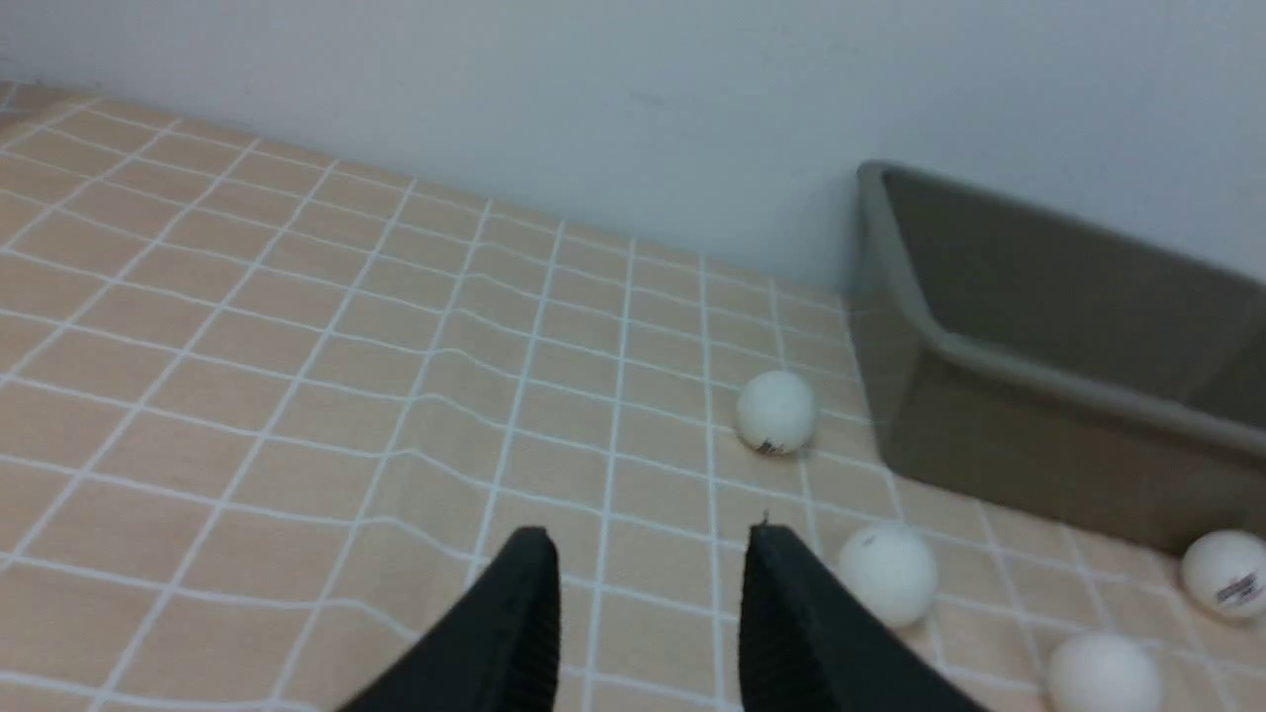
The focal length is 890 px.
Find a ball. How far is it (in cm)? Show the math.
Location: (775, 399)
Endpoints: (776, 371), (776, 453)
Size in the image = 453 − 371 = 82 px
Actual size ≈ 4.0 cm
Depth = focal length × actual size / size in the image = 890 × 4.0 / 82 = 43.4 cm
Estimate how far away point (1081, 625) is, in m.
0.41
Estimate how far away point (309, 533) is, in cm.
32.1
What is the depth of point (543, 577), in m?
0.10
